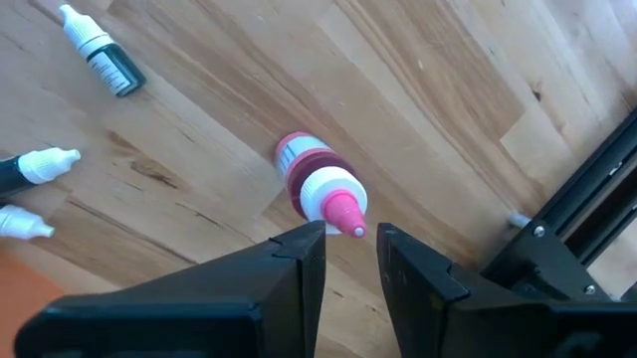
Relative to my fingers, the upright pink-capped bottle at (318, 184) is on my left.
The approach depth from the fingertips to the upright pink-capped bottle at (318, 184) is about 3 cm.
